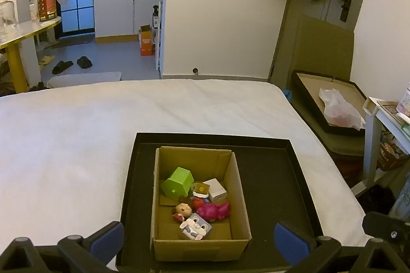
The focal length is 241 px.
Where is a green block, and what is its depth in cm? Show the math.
Position in the image: (176, 182)
Endpoints: (167, 197), (191, 173)
Size in pixels = √((191 - 167)² + (197 - 173)²) = 34 px
True size ≈ 7.0 cm
Distance = focal length × true size / size in pixels = 241 × 7.0 / 34 = 49.6 cm
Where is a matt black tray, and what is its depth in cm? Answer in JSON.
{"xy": [271, 183], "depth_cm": 56.6}
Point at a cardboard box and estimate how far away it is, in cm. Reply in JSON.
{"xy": [236, 177], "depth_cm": 45.0}
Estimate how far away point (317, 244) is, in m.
0.089
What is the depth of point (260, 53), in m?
1.824
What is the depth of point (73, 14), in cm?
259.2
